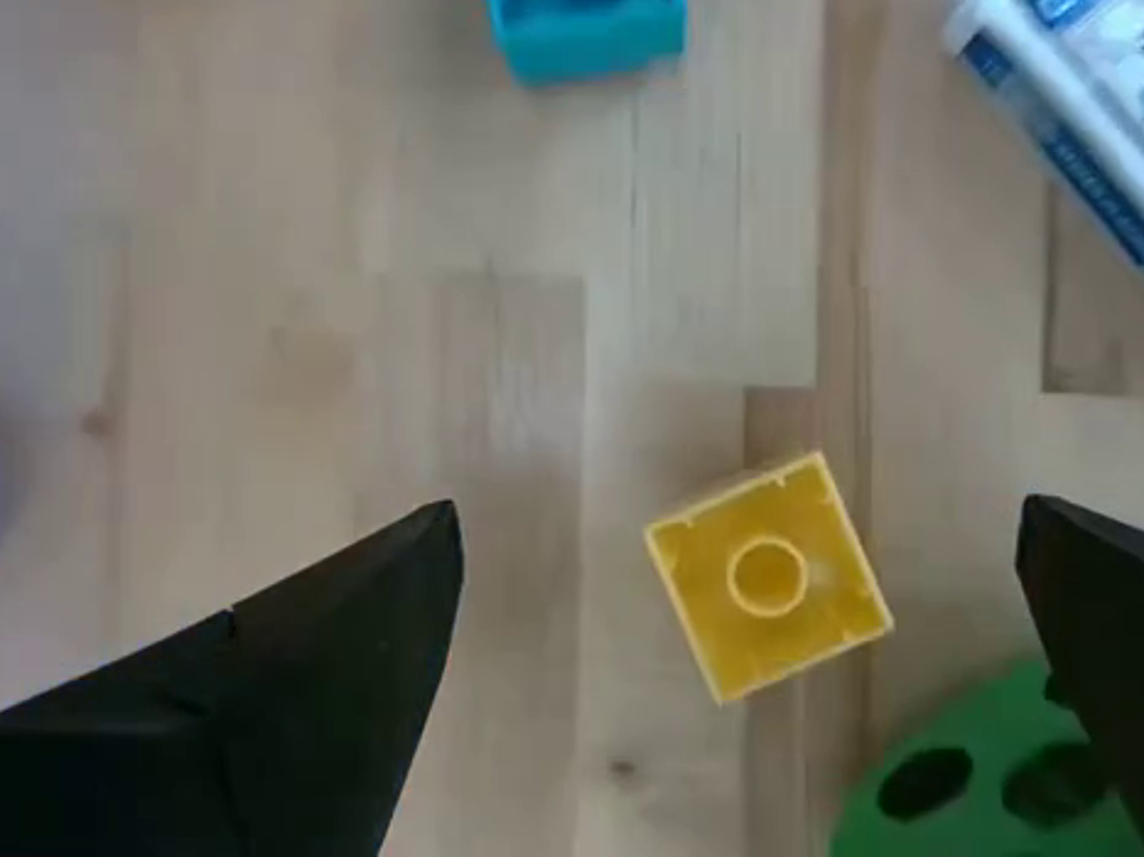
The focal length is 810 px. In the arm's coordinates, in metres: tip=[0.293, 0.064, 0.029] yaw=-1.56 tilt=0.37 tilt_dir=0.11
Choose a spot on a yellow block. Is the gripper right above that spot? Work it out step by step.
Yellow block: pixel (767, 578)
Going straight down, the gripper lands at: (749, 516)
Offset right in the image ≈ 0.004 m
Offset up in the image ≈ -0.011 m
Image right, in the arm's axes = (cos(yaw), sin(yaw)) = (cos(-1.56), sin(-1.56)) = (0.011, -1.000)
Image up, in the arm's axes = (-sin(yaw), cos(yaw)) = (1.000, 0.011)
Move = offset right * image right + offset up * image up = 0.004 * (0.011, -1.000) + (-0.011) * (1.000, 0.011) = (-0.011, -0.004) m
Goal = tip + move = (0.293, 0.064) + (-0.011, -0.004) = (0.282, 0.060) m
Distance to move = sqrt((-0.011)^2 + (-0.004)^2) = 0.012 m
Lined up (within 0.02 m)? 0.012 < 0.02, so yes
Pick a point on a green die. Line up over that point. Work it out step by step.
Green die: pixel (983, 772)
Going straight down, the gripper lands at: (749, 516)
Offset right in the image ≈ 0.044 m
Offset up in the image ≈ -0.048 m
Image right, in the arm's axes = (cos(yaw), sin(yaw)) = (cos(-1.56), sin(-1.56)) = (0.011, -1.000)
Image up, in the arm's axes = (-sin(yaw), cos(yaw)) = (1.000, 0.011)
Move = offset right * image right + offset up * image up = 0.044 * (0.011, -1.000) + (-0.048) * (1.000, 0.011) = (-0.048, -0.045) m
Goal = tip + move = (0.293, 0.064) + (-0.048, -0.045) = (0.245, 0.019) m
Distance to move = sqrt((-0.048)^2 + (-0.045)^2) = 0.066 m
Lined up before the move (within 0.02 m)? 0.066 >= 0.02, so no
